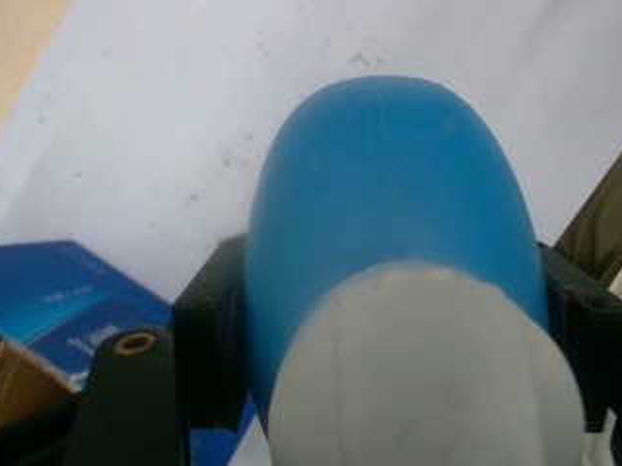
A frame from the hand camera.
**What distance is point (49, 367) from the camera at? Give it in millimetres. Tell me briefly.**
The camera is separated from point (49, 367) by 265 millimeters.

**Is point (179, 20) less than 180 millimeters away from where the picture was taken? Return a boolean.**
false

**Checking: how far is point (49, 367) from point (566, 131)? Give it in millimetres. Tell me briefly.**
Taking depth into account, point (49, 367) and point (566, 131) are 435 millimeters apart.

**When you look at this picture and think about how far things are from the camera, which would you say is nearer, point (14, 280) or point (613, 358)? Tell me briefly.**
Of point (14, 280) and point (613, 358), nearest the camera position is point (613, 358).

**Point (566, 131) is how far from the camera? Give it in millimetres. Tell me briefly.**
Looking through the camera, point (566, 131) is about 362 millimeters away.

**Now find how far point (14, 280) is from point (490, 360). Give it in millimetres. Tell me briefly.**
Measured point to point, point (490, 360) and point (14, 280) are 361 millimeters apart.

